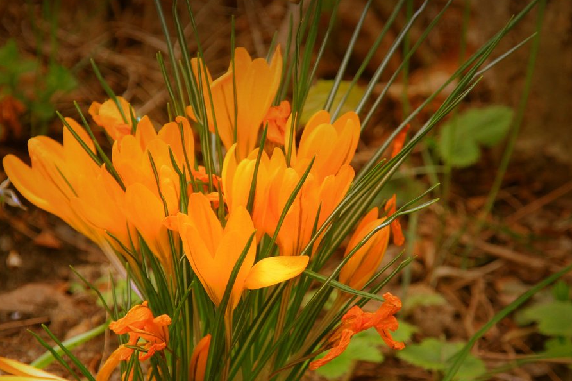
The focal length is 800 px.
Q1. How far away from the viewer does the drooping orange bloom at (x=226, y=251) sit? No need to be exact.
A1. 25cm

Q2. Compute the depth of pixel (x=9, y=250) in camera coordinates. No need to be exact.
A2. 49cm

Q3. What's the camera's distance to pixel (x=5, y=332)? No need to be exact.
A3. 44cm

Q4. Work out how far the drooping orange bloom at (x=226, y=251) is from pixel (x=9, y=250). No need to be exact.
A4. 28cm

